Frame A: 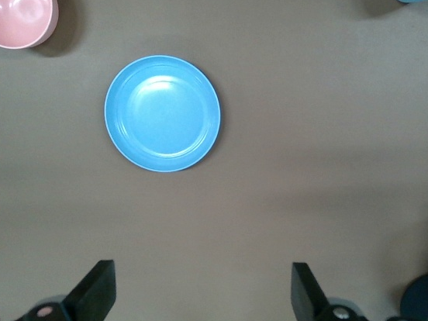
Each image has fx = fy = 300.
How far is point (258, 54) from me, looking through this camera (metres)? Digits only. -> 0.509
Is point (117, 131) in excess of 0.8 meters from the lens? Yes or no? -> no
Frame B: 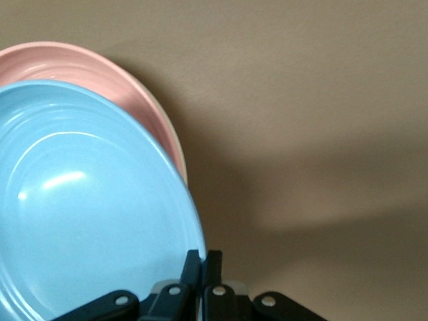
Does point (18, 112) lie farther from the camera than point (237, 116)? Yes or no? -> no
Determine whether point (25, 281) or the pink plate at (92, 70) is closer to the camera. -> point (25, 281)
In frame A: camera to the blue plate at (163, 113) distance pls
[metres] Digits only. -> 0.534
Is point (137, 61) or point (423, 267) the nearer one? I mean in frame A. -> point (137, 61)
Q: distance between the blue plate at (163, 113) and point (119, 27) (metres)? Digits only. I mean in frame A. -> 0.160
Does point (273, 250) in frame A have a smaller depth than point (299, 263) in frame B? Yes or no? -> no
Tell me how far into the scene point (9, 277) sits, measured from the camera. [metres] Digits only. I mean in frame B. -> 0.183
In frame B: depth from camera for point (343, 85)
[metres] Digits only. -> 0.209
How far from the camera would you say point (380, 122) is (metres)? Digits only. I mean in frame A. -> 0.523
